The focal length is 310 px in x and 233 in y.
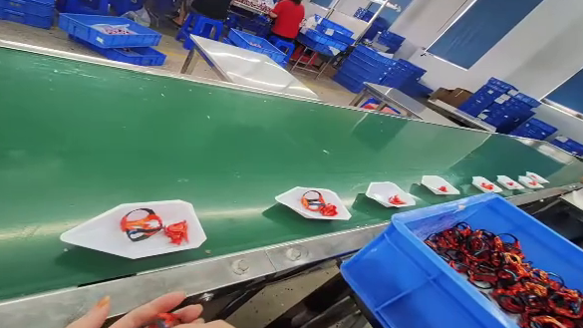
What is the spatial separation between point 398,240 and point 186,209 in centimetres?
25.8

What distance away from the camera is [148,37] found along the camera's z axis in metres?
2.510

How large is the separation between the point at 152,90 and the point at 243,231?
0.464m

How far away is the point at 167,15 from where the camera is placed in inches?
135.29

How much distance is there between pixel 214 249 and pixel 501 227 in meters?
0.550

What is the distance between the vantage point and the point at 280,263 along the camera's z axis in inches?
16.12

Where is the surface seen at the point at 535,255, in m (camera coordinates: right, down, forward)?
(0.438, 0.213, 0.603)

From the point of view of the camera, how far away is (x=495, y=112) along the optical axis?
6266 mm

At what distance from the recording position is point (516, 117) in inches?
272.95

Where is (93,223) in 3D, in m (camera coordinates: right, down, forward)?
(-0.204, 0.079, 0.322)

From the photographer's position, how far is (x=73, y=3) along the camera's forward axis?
97.08 inches

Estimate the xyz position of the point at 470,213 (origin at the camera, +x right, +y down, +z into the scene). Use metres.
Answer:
(0.361, 0.130, 0.660)

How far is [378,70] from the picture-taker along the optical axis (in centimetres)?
437.8

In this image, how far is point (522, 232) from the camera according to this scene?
61.4 cm

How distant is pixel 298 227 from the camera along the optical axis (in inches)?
20.55
